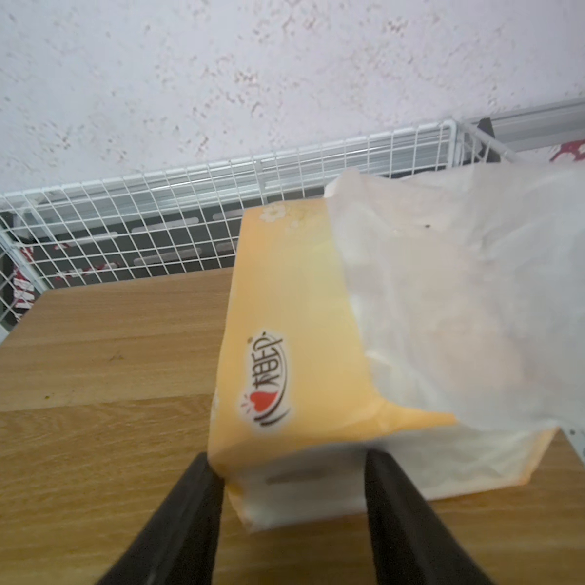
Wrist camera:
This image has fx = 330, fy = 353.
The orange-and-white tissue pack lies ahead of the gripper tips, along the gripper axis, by 2.1 centimeters.
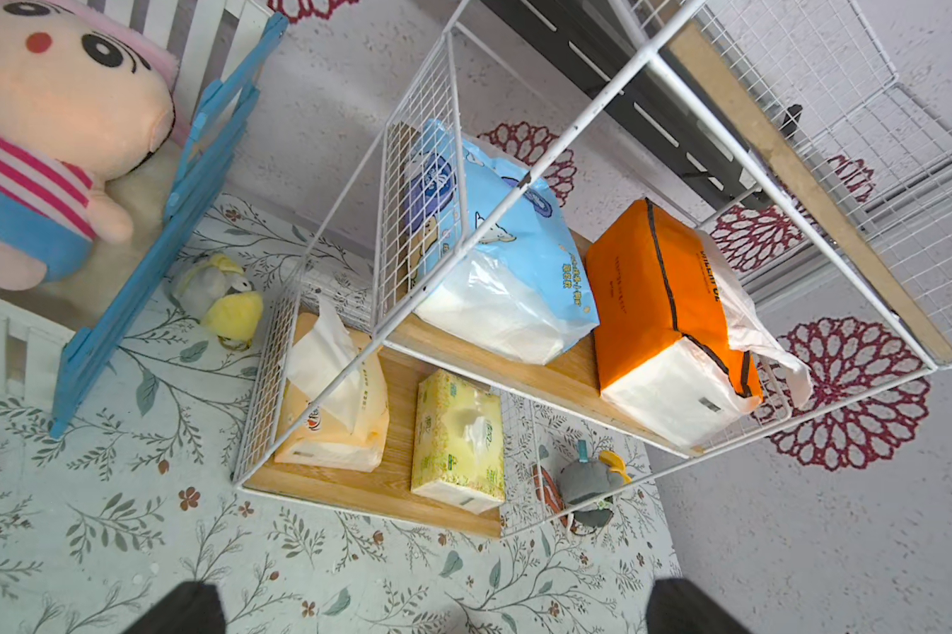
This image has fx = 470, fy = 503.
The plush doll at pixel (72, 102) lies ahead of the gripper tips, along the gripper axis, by 26.0 centimeters.
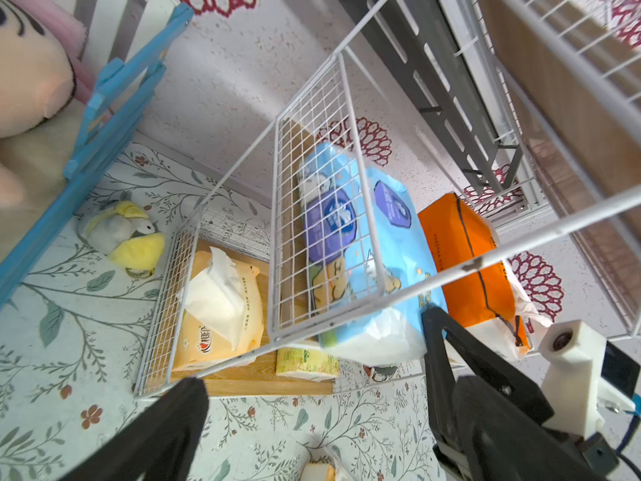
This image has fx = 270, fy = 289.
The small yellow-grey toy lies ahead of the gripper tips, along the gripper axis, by 19.3 centimeters.
